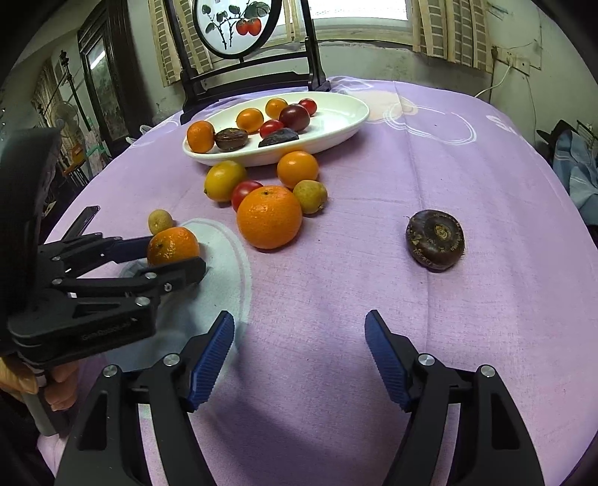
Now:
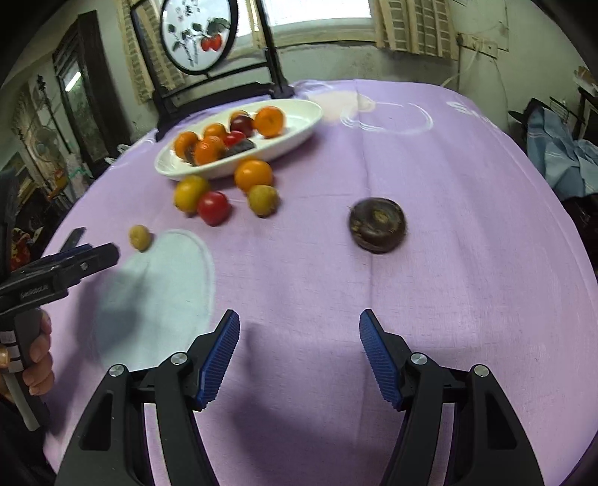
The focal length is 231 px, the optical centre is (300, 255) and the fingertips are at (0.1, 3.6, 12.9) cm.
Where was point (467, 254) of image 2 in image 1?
[517, 281]
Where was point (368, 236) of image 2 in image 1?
[428, 252]
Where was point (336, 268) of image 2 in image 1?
[392, 284]
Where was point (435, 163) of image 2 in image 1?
[483, 179]
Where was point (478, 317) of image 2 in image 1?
[524, 348]
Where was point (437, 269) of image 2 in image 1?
[490, 295]
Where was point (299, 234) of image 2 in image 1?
[351, 241]
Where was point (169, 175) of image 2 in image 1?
[199, 158]
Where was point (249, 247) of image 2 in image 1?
[293, 249]
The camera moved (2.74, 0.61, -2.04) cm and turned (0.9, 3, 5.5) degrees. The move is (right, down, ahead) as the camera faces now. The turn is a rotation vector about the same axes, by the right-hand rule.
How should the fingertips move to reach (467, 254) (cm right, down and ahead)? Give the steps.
Same point in image 1: (517, 281)
Lens distortion: too large to triangulate
Estimated depth ≈ 13.8 cm
Right of the camera ≈ 12.3 cm
Down from the camera ≈ 0.0 cm
Offset = (right, down, depth) − fingertips = (12.3, 0.0, 13.8) − (0.1, 3.6, 12.9) = (12.2, -3.6, 0.9) cm
Would closing now pinch that exact spot? no
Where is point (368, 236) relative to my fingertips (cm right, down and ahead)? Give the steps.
Same point in image 1: (428, 252)
Lens distortion: too large to triangulate
Estimated depth ≈ 15.3 cm
Right of the camera ≈ 4.7 cm
Down from the camera ≈ -1.3 cm
Offset = (right, down, depth) − fingertips = (4.7, -1.3, 15.3) − (0.1, 3.6, 12.9) = (4.6, -4.9, 2.4) cm
Would closing now pinch that exact spot? no
